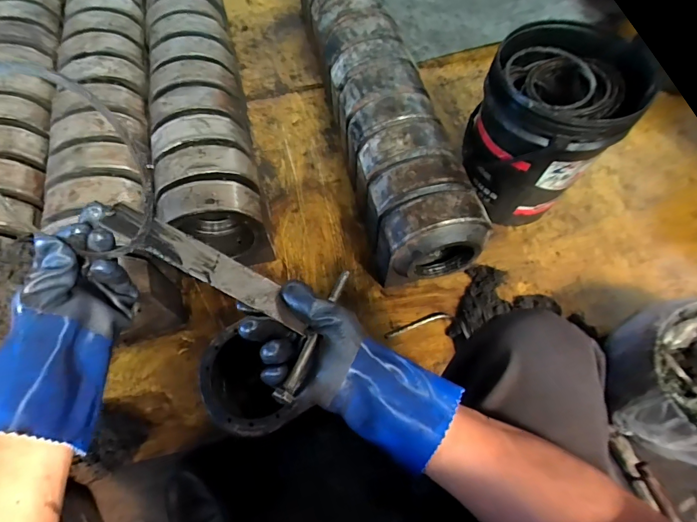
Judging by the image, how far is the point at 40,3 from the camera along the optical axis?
113.9cm

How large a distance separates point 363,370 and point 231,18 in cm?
166.1

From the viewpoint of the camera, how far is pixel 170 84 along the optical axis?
0.945m

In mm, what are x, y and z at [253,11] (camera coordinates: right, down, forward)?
(-379, -1003, 1520)

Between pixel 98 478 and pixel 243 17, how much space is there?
1566 mm

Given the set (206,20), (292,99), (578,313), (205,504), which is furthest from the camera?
(292,99)

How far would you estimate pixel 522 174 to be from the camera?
86.2 centimetres

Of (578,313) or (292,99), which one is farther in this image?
(292,99)

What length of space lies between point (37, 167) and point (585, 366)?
1127 millimetres

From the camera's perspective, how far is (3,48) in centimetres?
101.9

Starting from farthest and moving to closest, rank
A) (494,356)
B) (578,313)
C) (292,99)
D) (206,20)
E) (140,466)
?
(292,99), (206,20), (578,313), (140,466), (494,356)

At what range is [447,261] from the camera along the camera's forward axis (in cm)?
88.0

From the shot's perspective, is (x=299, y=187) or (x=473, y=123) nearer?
(x=473, y=123)

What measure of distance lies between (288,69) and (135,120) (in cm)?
62.0

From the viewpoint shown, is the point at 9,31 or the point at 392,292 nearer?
the point at 392,292

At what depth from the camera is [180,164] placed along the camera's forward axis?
80.8cm

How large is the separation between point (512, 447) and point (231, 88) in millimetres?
1002

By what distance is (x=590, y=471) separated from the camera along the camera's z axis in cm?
31.2

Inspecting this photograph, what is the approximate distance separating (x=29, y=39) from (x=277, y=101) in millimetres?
684

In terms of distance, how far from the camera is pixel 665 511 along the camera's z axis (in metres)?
0.725

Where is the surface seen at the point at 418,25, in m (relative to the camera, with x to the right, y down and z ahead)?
(0.269, -0.903, 1.455)

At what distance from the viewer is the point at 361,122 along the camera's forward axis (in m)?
0.908

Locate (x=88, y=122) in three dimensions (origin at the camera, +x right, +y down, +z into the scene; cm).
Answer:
(-58.9, -31.4, 85.6)
